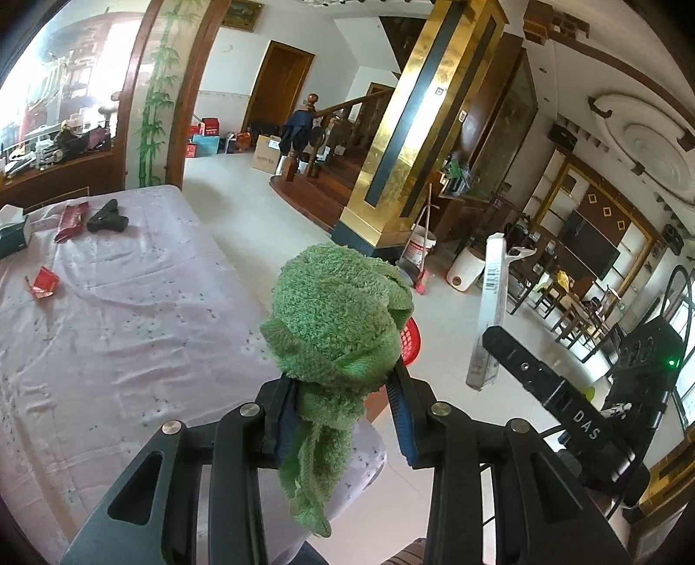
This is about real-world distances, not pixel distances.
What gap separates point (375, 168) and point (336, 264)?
2.038m

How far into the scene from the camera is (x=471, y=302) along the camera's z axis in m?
2.496

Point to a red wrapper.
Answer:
(44, 283)

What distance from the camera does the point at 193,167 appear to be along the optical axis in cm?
281.6

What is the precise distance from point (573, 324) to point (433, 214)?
2.467 meters

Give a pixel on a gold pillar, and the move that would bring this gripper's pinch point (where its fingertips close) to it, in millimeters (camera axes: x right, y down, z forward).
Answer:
(413,144), offset (477, -1058, 1520)

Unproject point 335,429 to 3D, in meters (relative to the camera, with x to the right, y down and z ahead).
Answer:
(-0.004, 0.060, 0.103)

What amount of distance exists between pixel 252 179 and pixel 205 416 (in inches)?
130.34

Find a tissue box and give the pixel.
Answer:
(13,233)

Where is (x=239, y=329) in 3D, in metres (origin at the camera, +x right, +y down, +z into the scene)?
(-0.157, 0.060, 0.371)

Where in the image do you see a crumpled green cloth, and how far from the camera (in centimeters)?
(339, 313), 9.9 centimeters

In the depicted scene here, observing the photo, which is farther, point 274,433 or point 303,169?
point 303,169

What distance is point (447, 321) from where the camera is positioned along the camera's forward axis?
2064mm

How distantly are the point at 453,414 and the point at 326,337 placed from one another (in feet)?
0.170

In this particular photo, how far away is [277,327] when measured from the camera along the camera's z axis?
0.328 feet

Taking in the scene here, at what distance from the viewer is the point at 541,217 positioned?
3789mm

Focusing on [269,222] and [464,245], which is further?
[464,245]

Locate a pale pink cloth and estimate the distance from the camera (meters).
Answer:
[130,330], 0.291 meters

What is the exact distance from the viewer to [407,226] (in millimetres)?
2243

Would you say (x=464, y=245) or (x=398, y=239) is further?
(x=464, y=245)

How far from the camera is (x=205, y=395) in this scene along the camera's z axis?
10.86 inches

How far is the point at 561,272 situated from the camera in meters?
3.360

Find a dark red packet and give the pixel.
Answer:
(72, 220)
